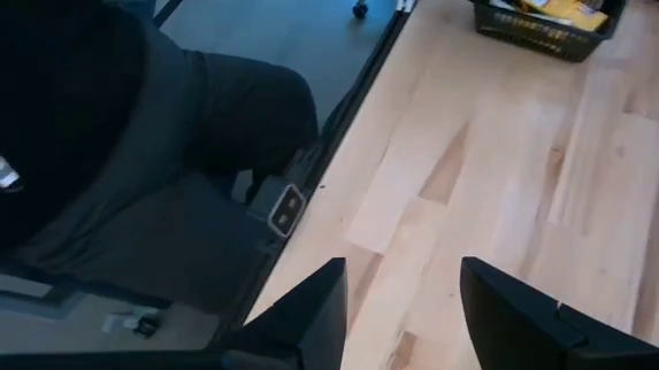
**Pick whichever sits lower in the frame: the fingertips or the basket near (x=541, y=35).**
The fingertips

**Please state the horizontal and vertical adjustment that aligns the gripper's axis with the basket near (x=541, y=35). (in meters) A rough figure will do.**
0.17 m right and 0.09 m up

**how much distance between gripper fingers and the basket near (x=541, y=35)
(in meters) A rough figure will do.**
Approx. 0.41 m

